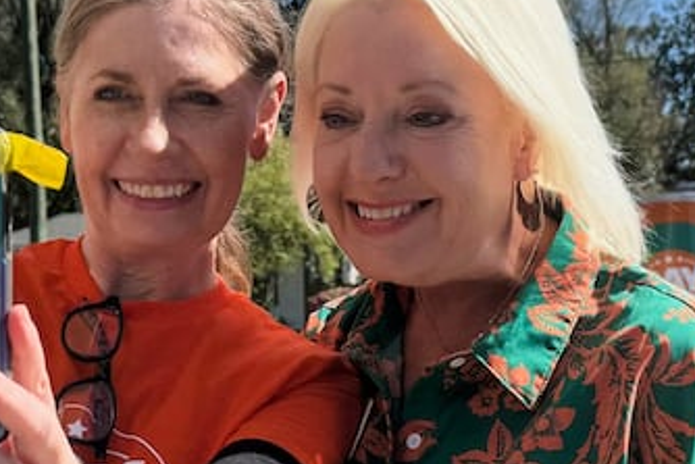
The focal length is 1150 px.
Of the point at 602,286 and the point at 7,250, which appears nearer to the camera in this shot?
the point at 7,250

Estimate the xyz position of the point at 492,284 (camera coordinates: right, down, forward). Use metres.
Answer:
(0.21, 0.08, 1.65)

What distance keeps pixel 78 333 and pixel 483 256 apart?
0.55m

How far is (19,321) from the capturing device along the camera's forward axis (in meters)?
0.92

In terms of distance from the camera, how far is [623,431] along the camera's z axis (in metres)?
1.36

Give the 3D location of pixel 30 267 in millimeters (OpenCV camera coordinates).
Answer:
(-449, 51, 1654)

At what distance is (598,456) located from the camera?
4.47 ft

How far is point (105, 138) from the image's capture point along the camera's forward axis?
1.56 m

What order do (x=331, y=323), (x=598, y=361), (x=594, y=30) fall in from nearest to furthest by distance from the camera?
(x=598, y=361) → (x=331, y=323) → (x=594, y=30)

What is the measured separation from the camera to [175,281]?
163 centimetres

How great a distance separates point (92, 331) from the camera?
5.02 ft

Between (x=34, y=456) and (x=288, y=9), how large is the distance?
4.21 ft

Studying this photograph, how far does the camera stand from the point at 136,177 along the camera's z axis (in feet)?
5.12

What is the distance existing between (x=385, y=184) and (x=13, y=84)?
92.2 feet

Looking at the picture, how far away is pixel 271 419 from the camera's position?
1.36 meters

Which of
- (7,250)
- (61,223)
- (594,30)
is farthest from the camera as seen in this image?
(594,30)

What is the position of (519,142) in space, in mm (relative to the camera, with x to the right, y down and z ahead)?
(231, -120, 1539)

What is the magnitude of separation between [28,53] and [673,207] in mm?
5923

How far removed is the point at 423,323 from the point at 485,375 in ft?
0.81

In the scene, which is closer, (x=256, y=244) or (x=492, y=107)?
(x=492, y=107)

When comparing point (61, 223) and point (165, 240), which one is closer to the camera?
point (165, 240)

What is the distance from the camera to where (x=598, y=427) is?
4.52ft

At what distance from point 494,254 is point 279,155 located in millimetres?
13240
